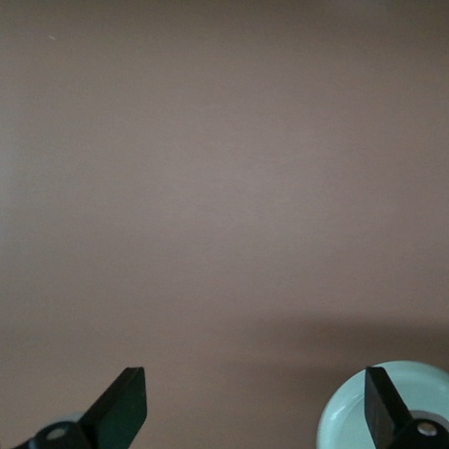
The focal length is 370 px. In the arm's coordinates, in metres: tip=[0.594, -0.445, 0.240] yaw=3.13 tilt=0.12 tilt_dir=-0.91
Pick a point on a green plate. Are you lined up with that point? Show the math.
Green plate: pixel (448, 393)
Going straight down, the gripper lands at: (286, 291)
Error right in the image ~ 0.164 m
Error up in the image ~ -0.103 m
Image right, in the arm's axes = (cos(yaw), sin(yaw)) = (cos(3.13), sin(3.13)) = (-1.000, 0.012)
Image up, in the arm's axes = (-sin(yaw), cos(yaw)) = (-0.012, -1.000)
Move = error right * image right + error up * image up = 0.164 * (-1.000, 0.012) + (-0.103) * (-0.012, -1.000) = (-0.163, 0.105) m
New position = tip + move = (0.594, -0.445) + (-0.163, 0.105) = (0.431, -0.340) m
Length of the move = sqrt((-0.163)**2 + 0.105**2) = 0.194 m
Lined up (within 0.02 m)? 0.194 >= 0.02, so no
